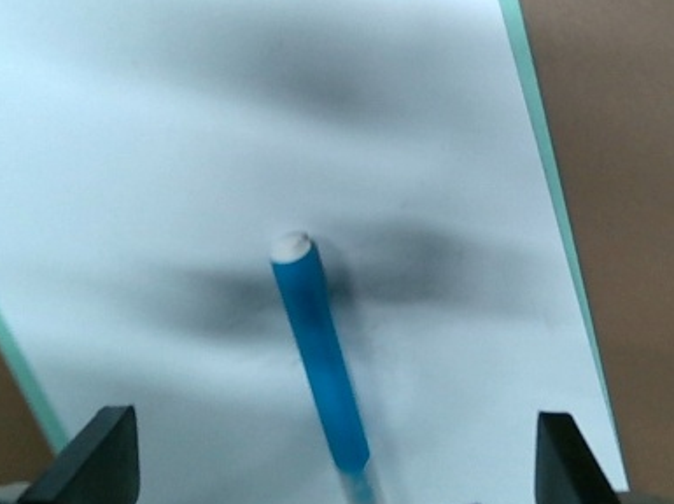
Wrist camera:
Up-down offset from the TCP line to the marker at [296, 258], per the wrist camera? Give it in mm. Digits only. Use signs: + is down.
Answer:
-24
Would the marker at [296, 258] remain out ahead of the end effector after it moves 50 millimeters forward? Write 1 for yes and 0 for no.
Answer:
1
Is the marker at [296, 258] on the left or right of the gripper as seen in the photo?
Answer:
left
